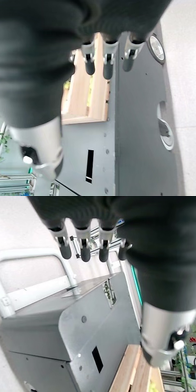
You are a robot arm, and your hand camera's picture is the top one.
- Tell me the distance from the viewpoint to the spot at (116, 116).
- 38.5 cm
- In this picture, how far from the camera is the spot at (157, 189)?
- 40.4 cm
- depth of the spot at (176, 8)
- 78.6 cm
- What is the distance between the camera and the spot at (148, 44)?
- 66.9 cm
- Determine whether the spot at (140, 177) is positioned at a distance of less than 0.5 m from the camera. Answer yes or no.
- Yes
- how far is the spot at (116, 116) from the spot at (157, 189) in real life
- 26.6 cm
